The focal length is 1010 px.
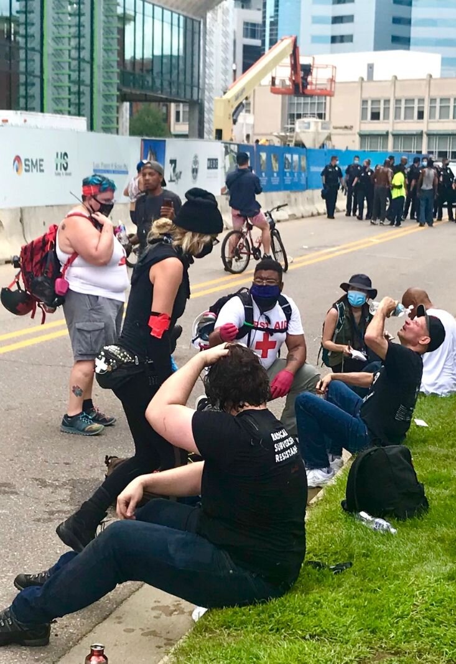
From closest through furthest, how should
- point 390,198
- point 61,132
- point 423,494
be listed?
point 423,494, point 61,132, point 390,198

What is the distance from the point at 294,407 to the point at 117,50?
133ft

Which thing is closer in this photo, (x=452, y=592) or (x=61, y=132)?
(x=452, y=592)

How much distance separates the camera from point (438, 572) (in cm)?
419

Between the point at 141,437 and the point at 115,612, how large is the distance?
0.97m

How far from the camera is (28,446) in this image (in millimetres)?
6652

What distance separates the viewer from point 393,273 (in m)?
16.8

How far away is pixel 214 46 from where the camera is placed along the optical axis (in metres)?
56.6

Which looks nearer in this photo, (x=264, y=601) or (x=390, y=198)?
(x=264, y=601)

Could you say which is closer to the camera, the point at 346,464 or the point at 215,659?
the point at 215,659

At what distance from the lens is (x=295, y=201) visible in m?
28.5

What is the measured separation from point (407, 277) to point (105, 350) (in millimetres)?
11745

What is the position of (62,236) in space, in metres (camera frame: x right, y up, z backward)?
(-1.11, 0.64, -6.81)

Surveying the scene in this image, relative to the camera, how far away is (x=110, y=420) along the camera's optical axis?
286 inches

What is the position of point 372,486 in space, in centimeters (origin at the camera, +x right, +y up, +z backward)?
(71, -76, -495)

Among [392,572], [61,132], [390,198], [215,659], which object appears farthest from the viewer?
[390,198]

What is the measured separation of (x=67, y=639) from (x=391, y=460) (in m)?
1.78

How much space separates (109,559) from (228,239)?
12.2m

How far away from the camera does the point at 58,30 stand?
40.4 metres

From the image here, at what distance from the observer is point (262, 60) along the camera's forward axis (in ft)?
168

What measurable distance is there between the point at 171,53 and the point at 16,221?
3726cm

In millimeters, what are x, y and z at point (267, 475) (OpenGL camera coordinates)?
(145, -533, -3760)

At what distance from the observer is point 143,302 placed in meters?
5.23
